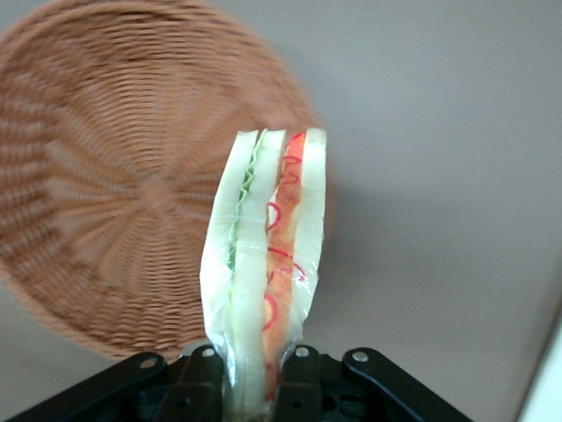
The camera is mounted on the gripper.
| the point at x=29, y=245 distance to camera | 30.0cm |
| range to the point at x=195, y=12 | 22.9cm |
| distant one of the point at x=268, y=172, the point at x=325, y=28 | the point at x=325, y=28 |
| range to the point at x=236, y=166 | 14.9cm |
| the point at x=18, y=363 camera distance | 37.2cm |
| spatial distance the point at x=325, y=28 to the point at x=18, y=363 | 46.2cm |
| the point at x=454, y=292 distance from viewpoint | 31.7cm |
